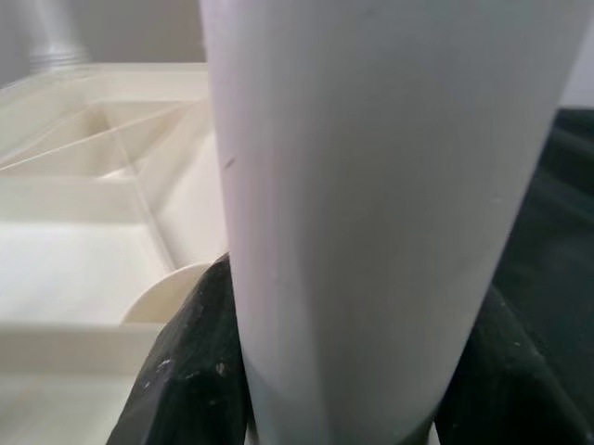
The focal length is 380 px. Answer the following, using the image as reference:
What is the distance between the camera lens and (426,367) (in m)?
0.055

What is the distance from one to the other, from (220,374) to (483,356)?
0.039m

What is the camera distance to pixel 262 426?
0.206 ft

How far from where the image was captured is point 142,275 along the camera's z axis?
0.797ft

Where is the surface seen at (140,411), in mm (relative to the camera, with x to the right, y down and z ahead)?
(-23, 28, 54)

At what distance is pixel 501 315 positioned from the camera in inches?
2.37

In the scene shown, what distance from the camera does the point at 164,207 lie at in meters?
0.300

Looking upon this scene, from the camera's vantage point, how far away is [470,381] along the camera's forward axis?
0.187 ft

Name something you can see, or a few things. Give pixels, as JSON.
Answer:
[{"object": "leg", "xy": [370, 184]}]

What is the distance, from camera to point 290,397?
0.058 m

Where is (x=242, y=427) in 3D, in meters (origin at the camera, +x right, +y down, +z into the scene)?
(-0.009, 0.034, 0.060)

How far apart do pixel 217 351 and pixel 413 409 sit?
32mm

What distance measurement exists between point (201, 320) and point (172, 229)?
234 millimetres

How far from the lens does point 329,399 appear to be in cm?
5.6
